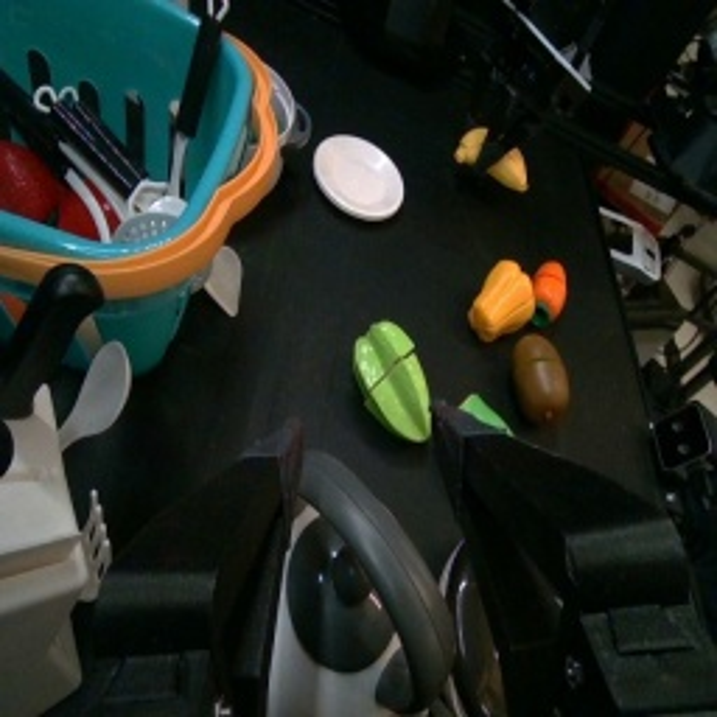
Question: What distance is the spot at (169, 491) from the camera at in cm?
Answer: 29.6

